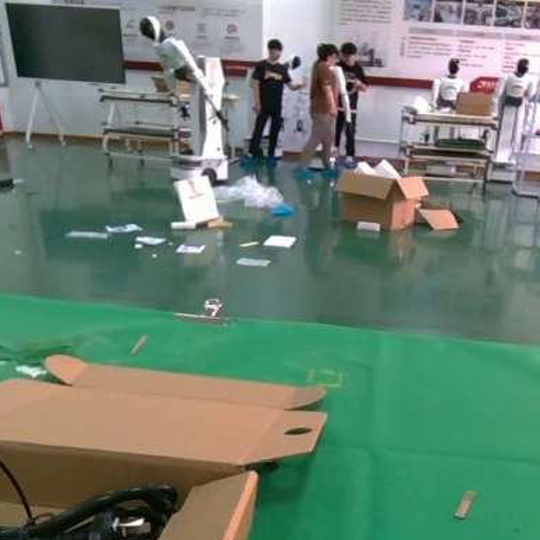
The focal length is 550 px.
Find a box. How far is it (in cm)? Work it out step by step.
Position in the image: (373, 198)
Edges: (342, 197), (415, 204)
Span in pixels = sqrt((415 - 342)^2 + (204 - 197)^2) = 73 px
Real span: about 56.1 cm
Depth = focal length * real span / span in pixels = 550 * 56.1 / 73 = 422.7 cm
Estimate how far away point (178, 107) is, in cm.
487.0
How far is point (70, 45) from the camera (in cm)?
531.1
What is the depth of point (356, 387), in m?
0.615
